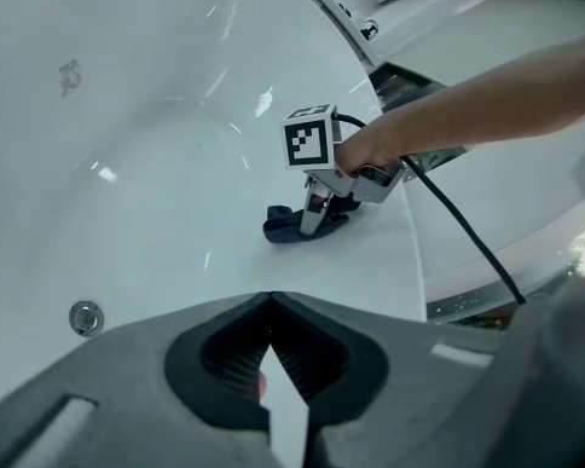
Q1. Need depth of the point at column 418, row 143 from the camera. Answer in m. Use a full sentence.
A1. The camera is separated from the point at column 418, row 143 by 0.183 m.

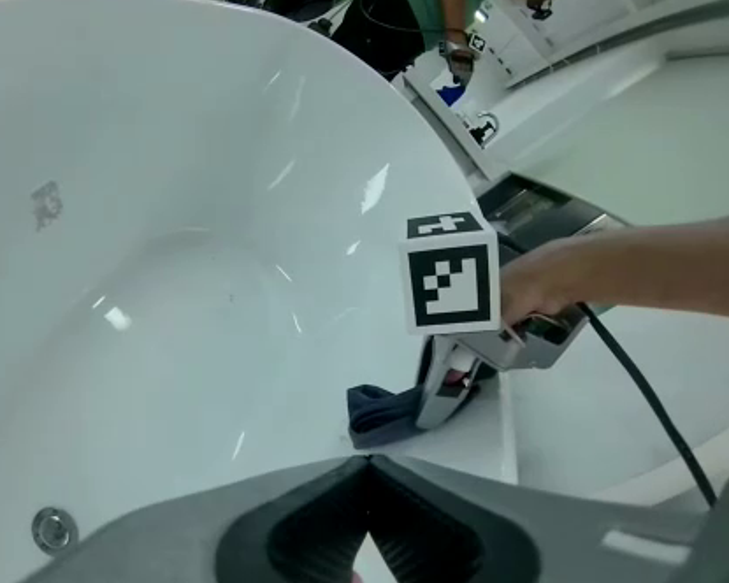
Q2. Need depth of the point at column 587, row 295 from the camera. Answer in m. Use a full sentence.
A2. The camera is separated from the point at column 587, row 295 by 0.178 m.

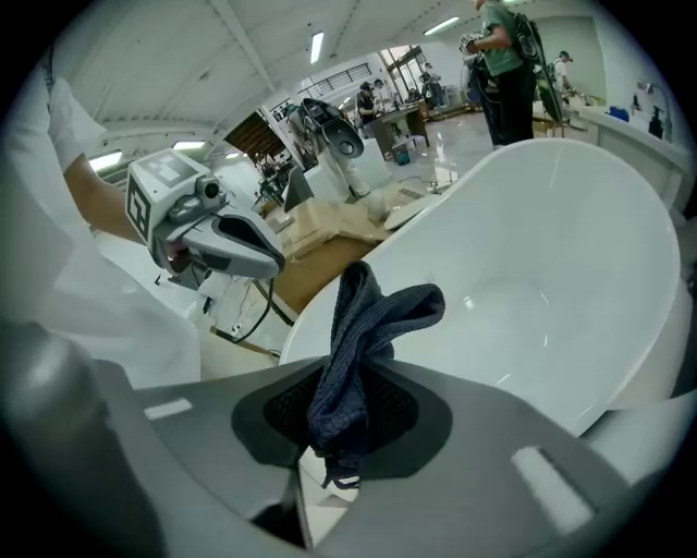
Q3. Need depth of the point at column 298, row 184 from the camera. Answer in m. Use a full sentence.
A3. The camera is separated from the point at column 298, row 184 by 0.979 m.

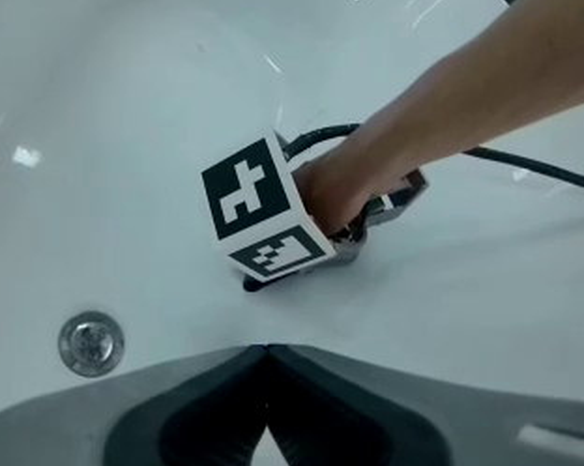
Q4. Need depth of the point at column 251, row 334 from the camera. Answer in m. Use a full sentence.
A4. The camera is separated from the point at column 251, row 334 by 0.348 m.

